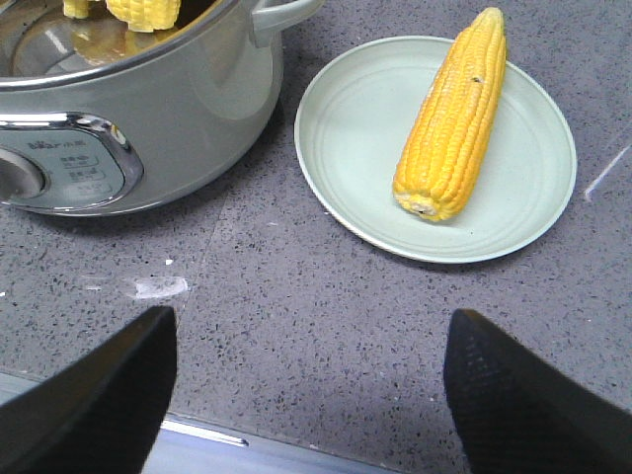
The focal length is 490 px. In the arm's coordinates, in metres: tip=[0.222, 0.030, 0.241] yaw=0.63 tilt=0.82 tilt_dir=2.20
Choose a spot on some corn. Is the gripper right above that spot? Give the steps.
Corn: pixel (439, 163)
Where the gripper would land: (307, 410)
Gap right in the picture ≈ 0.079 m
Gap up in the picture ≈ 0.143 m
Picture right, in the arm's axes = (cos(yaw), sin(yaw)) = (cos(0.63), sin(0.63)) = (0.808, 0.589)
Picture up, in the arm's axes = (-sin(yaw), cos(yaw)) = (-0.589, 0.808)
Move = gap right × picture right + gap up × picture up = 0.079 × (0.808, 0.589) + 0.143 × (-0.589, 0.808) = (-0.020, 0.162) m
Goal = tip + move = (0.222, 0.030) + (-0.020, 0.162) = (0.202, 0.192) m
Distance to move = √((-0.020)² + 0.162²) = 0.163 m
Lined up (within 0.02 m)? 0.163 ≥ 0.02, so no
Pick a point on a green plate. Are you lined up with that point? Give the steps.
Green plate: pixel (358, 108)
Where the gripper would land: (307, 410)
Gap right in the picture ≈ 0.035 m
Gap up in the picture ≈ 0.218 m
Picture right, in the arm's axes = (cos(yaw), sin(yaw)) = (cos(0.63), sin(0.63)) = (0.808, 0.589)
Picture up, in the arm's axes = (-sin(yaw), cos(yaw)) = (-0.589, 0.808)
Move = gap right × picture right + gap up × picture up = 0.035 × (0.808, 0.589) + 0.218 × (-0.589, 0.808) = (-0.100, 0.197) m
Goal = tip + move = (0.222, 0.030) + (-0.100, 0.197) = (0.122, 0.227) m
Distance to move = √((-0.100)² + 0.197²) = 0.221 m
Lined up (within 0.02 m)? 0.221 ≥ 0.02, so no
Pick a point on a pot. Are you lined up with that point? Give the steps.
Pot: pixel (121, 120)
Where the gripper would land: (307, 410)
Gap right in the picture ≈ -0.095 m
Gap up in the picture ≈ 0.124 m
Picture right, in the arm's axes = (cos(yaw), sin(yaw)) = (cos(0.63), sin(0.63)) = (0.808, 0.589)
Picture up, in the arm's axes = (-sin(yaw), cos(yaw)) = (-0.589, 0.808)
Move = gap right × picture right + gap up × picture up = -0.095 × (0.808, 0.589) + 0.124 × (-0.589, 0.808) = (-0.150, 0.044) m
Goal = tip + move = (0.222, 0.030) + (-0.150, 0.044) = (0.072, 0.074) m
Distance to move = √((-0.150)² + 0.044²) = 0.156 m
Lined up (within 0.02 m)? 0.156 ≥ 0.02, so no
